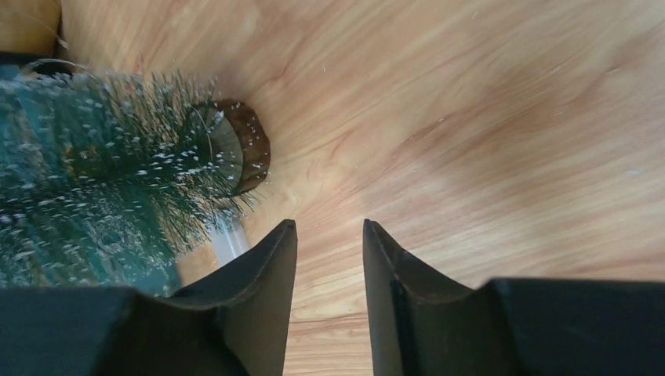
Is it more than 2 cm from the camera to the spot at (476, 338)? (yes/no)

yes

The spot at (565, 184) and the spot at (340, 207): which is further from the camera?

spot at (340, 207)

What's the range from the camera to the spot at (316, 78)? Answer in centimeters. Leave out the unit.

21.8

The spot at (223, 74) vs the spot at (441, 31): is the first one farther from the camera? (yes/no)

yes

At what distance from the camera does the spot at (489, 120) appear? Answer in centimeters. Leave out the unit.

16.3

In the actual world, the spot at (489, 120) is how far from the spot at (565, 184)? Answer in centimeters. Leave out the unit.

4.4

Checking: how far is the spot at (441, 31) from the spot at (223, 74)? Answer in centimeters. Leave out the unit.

17.7

